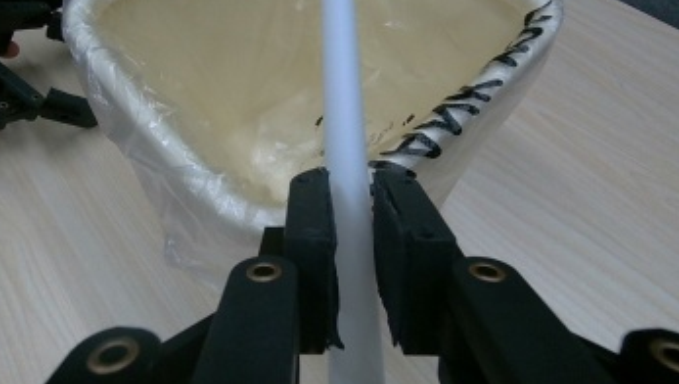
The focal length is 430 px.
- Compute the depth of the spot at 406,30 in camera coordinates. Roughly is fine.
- Roughly 23 cm.
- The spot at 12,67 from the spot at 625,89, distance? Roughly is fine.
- Roughly 51 cm.
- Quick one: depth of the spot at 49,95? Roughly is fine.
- Roughly 28 cm.
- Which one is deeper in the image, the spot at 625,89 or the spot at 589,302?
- The spot at 625,89.
